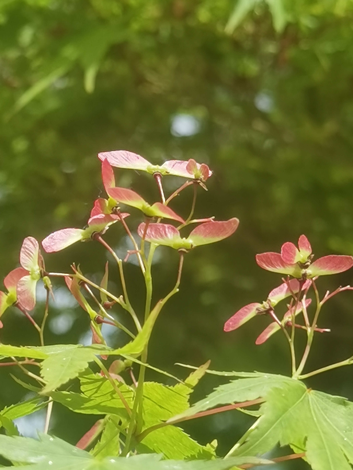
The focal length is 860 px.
Distance from the green stem at 144,356 to the reddish-brown stem at 198,416 in centimeters? Round it. Return JSON. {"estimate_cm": 2}
is the reddish-brown stem at 198,416 further away than 30 cm from cam
Return JSON. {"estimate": false}
What is the depth value of the winged maple seed at 162,169 in centimeters? Round it. Return JSON. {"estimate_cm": 25}
How far is the winged maple seed at 162,169 from the point at 20,274 in centimeters? Round it. Return JSON. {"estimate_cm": 5}
How far away from the viewer does the point at 160,229 sit in centimeters? Round it. Return JSON. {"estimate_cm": 23}
